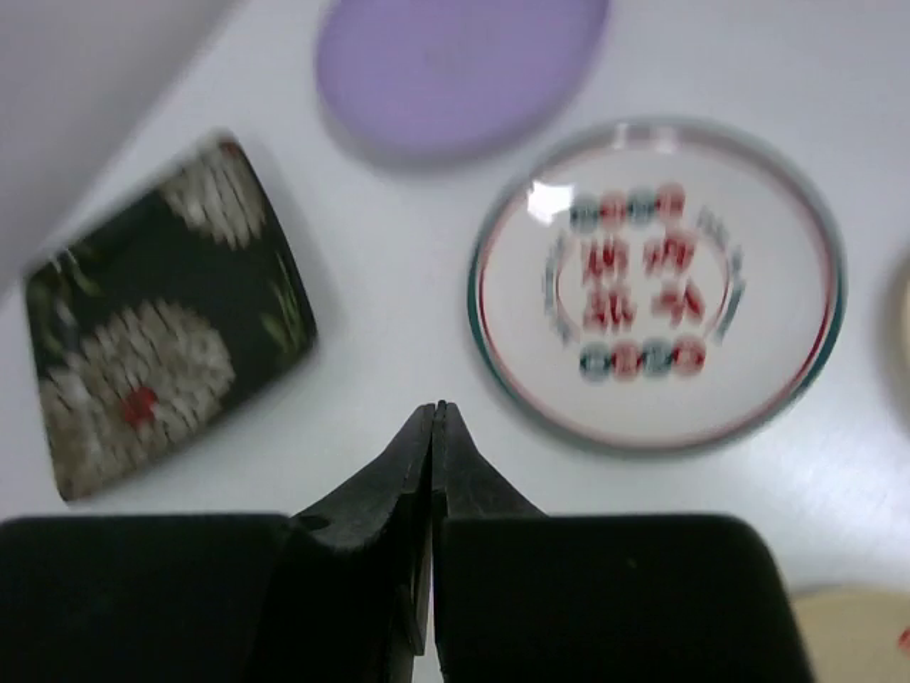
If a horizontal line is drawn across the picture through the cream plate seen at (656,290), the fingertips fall below it.
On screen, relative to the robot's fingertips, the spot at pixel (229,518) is lower.
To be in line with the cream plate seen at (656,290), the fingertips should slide 111 mm right.
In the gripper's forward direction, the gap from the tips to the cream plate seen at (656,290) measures 132 mm.
